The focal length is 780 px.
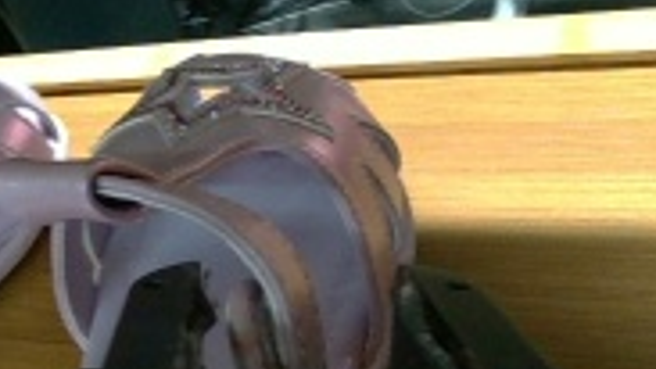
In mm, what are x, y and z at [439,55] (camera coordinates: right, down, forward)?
(30, -36, 232)

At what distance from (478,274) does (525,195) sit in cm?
2.6

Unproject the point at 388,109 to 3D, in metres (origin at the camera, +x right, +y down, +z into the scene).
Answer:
(0.016, -0.020, 0.223)

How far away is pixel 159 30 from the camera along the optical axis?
166.2 centimetres

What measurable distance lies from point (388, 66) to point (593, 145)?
2.54 inches

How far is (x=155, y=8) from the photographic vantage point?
1.631 meters

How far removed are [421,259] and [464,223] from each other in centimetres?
1.4

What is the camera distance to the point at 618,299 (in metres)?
0.158

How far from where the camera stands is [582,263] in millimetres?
167

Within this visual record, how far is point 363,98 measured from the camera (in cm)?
23.0

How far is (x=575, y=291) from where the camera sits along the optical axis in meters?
0.161

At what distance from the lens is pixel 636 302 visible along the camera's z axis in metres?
0.157

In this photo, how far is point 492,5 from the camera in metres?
1.846

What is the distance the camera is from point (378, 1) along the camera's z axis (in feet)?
6.087

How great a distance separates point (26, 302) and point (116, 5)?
5.014 feet

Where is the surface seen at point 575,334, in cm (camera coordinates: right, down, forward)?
(4.7, 2.9, 15.3)
